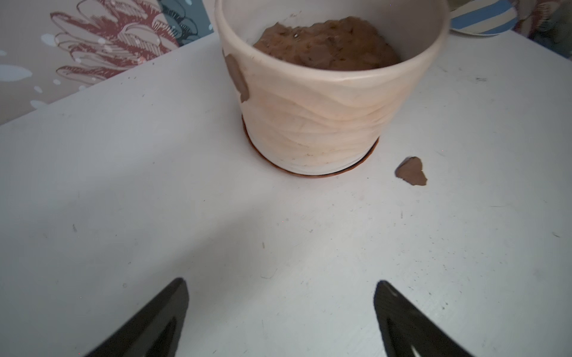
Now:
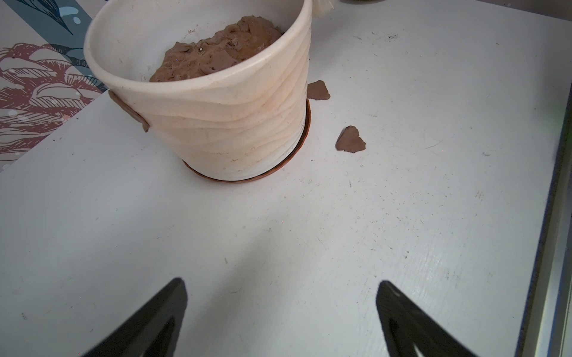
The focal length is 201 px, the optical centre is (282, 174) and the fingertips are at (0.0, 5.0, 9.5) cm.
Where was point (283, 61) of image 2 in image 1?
[409, 79]
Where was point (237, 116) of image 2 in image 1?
[342, 117]
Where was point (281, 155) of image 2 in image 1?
[346, 164]
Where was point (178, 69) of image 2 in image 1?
[275, 50]
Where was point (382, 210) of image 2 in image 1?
[429, 253]
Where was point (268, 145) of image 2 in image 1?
[345, 151]
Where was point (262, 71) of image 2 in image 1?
[390, 83]
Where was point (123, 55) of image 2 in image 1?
[235, 21]
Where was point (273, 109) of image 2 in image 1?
[373, 120]
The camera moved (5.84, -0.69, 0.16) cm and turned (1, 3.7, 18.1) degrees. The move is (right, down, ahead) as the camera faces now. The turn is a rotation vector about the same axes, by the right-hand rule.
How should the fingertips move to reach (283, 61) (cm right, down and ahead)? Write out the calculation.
In image 1: (409, 79)
Lens distortion: small
Without the rotation = (409, 79) rotated by (-1, -3.7, -18.1) degrees = (357, 55)
Disparity in x = 357 - 283 = 74 px
Pixels from centre = 357 - 282 = 75 px
Depth = (focal length * move right - pixels from centre * move ahead) / disparity = (201 * 5.84 - 75 * 0.16) / 74 = (1173.84 - 12) / 74 = 1161.84 / 74 = 15.7 cm
Right of the camera: about 0.1 cm
Down from the camera: about -8.3 cm
Offset = (right, down, depth) - fingertips = (0.1, -8.3, 15.7) - (0.0, 5.0, 9.5) = (0.1, -13.3, 6.2) cm
Between the fingers? no
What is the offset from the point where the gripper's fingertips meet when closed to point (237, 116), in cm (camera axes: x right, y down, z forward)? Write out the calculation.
In image 1: (342, 117)
Lens distortion: small
Without the rotation = (342, 117) rotated by (-1, -3.7, -18.1) degrees = (308, 108)
Disparity in x = 308 - 237 = 71 px
Pixels from centre = 308 - 282 = 26 px
Depth = (focal length * move right - pixels from centre * move ahead) / disparity = (201 * 5.84 - 26 * 0.16) / 71 = (1173.84 - 4.16) / 71 = 1169.68 / 71 = 16.5 cm
Right of the camera: about -3.7 cm
Down from the camera: about -4.5 cm
Offset = (right, down, depth) - fingertips = (-3.7, -4.5, 16.5) - (0.0, 5.0, 9.5) = (-3.7, -9.5, 7.0) cm
Between the fingers? no
